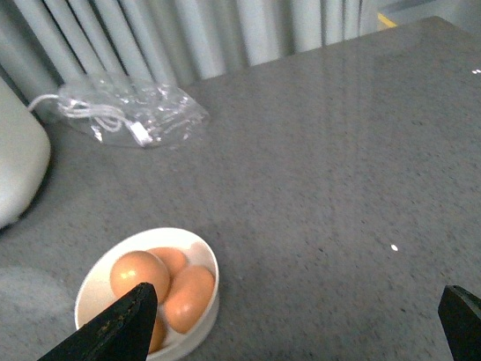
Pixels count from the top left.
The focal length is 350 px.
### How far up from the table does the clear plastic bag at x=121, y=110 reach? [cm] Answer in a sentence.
It stands 5 cm high.

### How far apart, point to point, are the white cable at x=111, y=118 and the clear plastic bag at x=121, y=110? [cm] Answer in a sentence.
My estimate is 2 cm.

